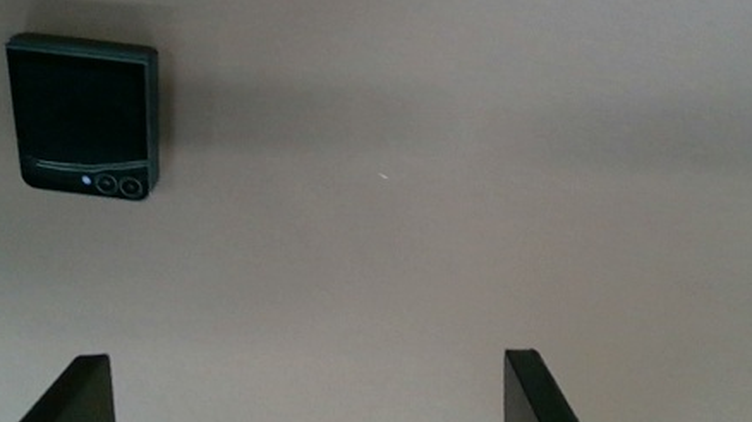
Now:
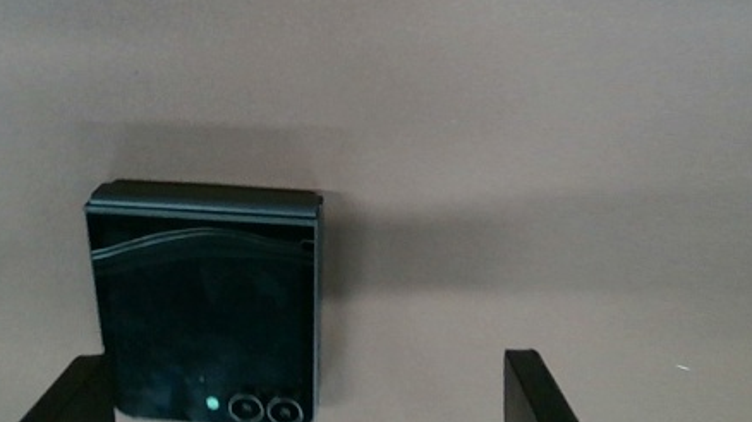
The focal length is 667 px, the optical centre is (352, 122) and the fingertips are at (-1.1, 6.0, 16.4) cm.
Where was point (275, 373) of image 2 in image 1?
[124, 159]
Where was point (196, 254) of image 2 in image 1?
[75, 79]
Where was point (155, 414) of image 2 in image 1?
[50, 186]
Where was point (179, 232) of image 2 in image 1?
[65, 64]
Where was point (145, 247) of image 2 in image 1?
[43, 73]
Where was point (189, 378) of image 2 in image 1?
[71, 161]
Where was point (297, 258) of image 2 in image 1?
[135, 83]
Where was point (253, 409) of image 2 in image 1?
[110, 184]
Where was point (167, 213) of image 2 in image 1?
[58, 52]
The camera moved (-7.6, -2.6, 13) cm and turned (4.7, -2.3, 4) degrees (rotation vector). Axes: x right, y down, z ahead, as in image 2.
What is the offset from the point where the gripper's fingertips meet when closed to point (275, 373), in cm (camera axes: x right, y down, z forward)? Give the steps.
In image 1: (124, 159)
Lens distortion: small
Corrected for the turn = (124, 159) rotated by (-4.7, 2.3, -4) degrees = (157, 228)
Disparity in y = 228 - 373 = -145 px
Pixels from centre = 228 - 122 = 106 px
Depth = (focal length * move down - pixels from centre * move ahead) / disparity = (667 * (-2.6) - 106 * 13) / (-145) = (-1734.2 - 1378) / (-145) = -3112.2 / (-145) = 21.5 cm
Right of the camera = (x - centre x) * depth / focal length = (275 - 352) * 21.5 / 667 = -2.5 cm
Down from the camera = (y - centre y) * depth / focal length = (373 - 122) * 21.5 / 667 = 8.1 cm
Offset = (right, down, depth) - fingertips = (-2.5, 8.1, 21.5) - (-1.1, 6.0, 16.4) = (-1.4, 2.1, 5.1) cm
Would closing now pinch that exact spot? no
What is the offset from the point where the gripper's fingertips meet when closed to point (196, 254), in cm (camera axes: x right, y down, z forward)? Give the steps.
In image 1: (75, 79)
Lens distortion: small
Corrected for the turn = (75, 79) rotated by (-4.7, 2.3, -4) degrees = (106, 152)
Disparity in y = 152 - 254 = -102 px
Pixels from centre = 152 - 122 = 30 px
Depth = (focal length * move down - pixels from centre * move ahead) / disparity = (667 * (-2.6) - 30 * 13) / (-102) = (-1734.2 - 390) / (-102) = -2124.2 / (-102) = 20.8 cm
Right of the camera = (x - centre x) * depth / focal length = (196 - 352) * 20.8 / 667 = -4.9 cm
Down from the camera = (y - centre y) * depth / focal length = (254 - 122) * 20.8 / 667 = 4.1 cm
Offset = (right, down, depth) - fingertips = (-4.9, 4.1, 20.8) - (-1.1, 6.0, 16.4) = (-3.8, -1.9, 4.4) cm
Would closing now pinch that exact spot? no
